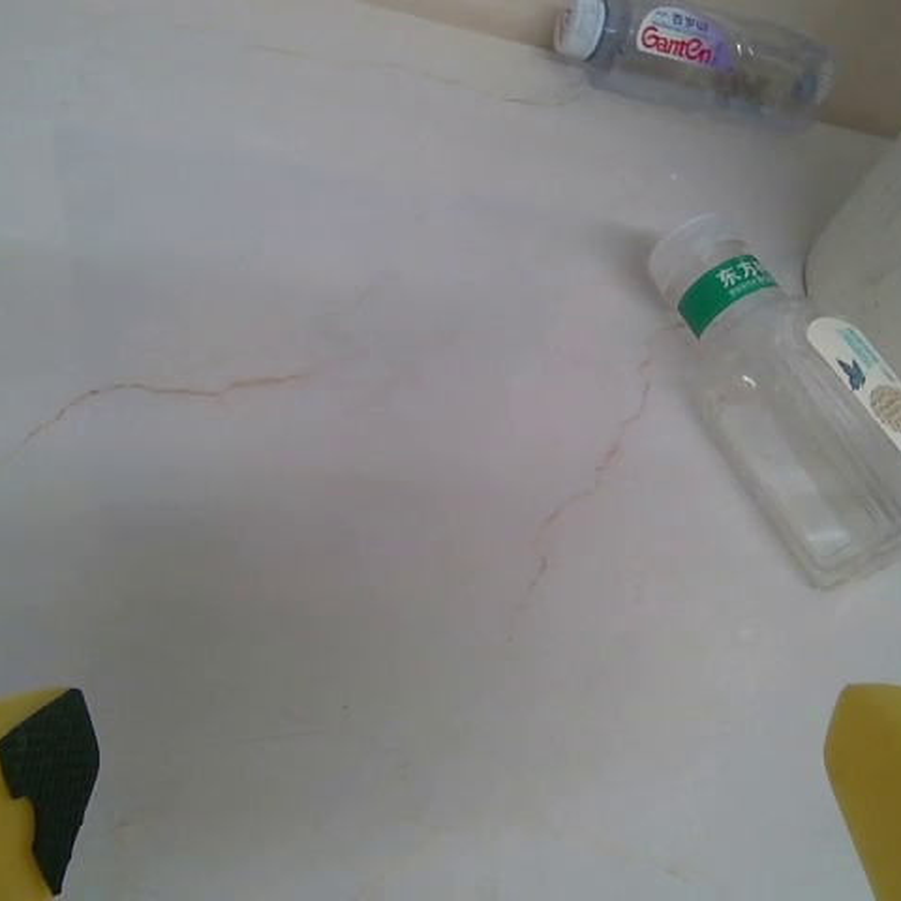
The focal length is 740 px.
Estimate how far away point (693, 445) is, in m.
0.307
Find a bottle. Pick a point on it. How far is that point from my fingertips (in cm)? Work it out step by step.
Where the fingertips would meet: at (458, 724), depth ~ 9.4 cm
Bottle: at (860, 479), depth ~ 25.9 cm
Ahead = object depth - fingertip depth = 25.9 - 9.4 = 16.5 cm
Right of the fingertips ~ 14.5 cm
Down from the fingertips ~ -2.4 cm
Total distance = sqrt(ahead**2 + right**2 + down**2) = sqrt(16.5**2 + 14.5**2 + (-2.4)**2) = 22.1 cm
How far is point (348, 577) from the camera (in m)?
0.227
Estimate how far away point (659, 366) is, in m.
0.328
